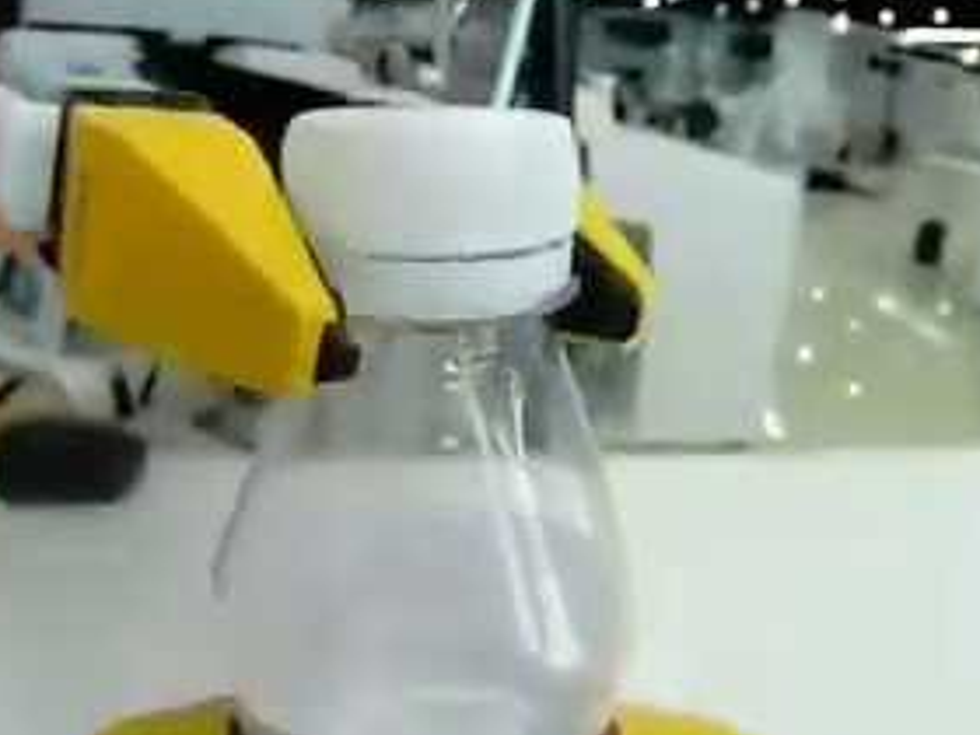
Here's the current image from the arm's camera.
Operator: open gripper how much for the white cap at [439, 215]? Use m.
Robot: 0.030
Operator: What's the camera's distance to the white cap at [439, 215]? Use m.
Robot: 0.072
